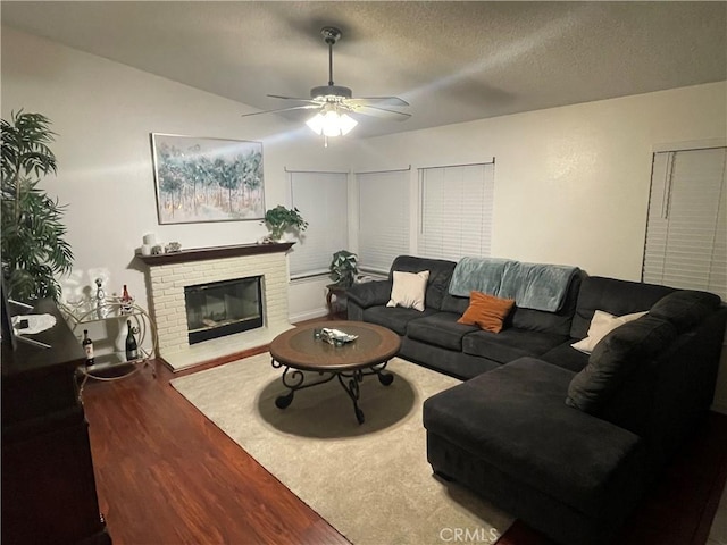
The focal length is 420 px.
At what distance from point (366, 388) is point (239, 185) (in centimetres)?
273

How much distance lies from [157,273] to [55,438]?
2701 millimetres

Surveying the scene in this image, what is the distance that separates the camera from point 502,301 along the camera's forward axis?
12.5 feet

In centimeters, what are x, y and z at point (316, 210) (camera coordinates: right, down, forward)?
(-63, -83, 561)

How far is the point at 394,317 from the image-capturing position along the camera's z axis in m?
4.20

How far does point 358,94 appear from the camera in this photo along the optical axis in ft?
12.9

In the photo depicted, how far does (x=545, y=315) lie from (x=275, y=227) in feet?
10.3

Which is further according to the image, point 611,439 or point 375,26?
point 375,26

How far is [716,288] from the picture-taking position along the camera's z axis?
3.08m

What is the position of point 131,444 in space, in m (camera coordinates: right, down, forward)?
(-1.56, 1.15, 2.80)

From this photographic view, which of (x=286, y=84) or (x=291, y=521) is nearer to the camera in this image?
(x=291, y=521)

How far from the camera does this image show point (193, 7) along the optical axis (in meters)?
2.67

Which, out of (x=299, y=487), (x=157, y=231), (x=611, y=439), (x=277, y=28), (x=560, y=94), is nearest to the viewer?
(x=611, y=439)

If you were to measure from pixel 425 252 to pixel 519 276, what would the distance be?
1479 mm

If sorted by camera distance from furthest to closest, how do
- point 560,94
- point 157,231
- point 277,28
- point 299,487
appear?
point 157,231
point 560,94
point 277,28
point 299,487

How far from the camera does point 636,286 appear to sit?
323cm

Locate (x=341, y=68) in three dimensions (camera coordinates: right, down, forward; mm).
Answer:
(-180, -1655, 3387)

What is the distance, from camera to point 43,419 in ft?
5.33

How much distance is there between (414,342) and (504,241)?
1.44 m

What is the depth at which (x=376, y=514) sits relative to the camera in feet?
7.06

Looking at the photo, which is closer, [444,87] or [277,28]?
[277,28]

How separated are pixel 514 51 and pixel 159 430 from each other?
3.59m

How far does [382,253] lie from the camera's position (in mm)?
5738
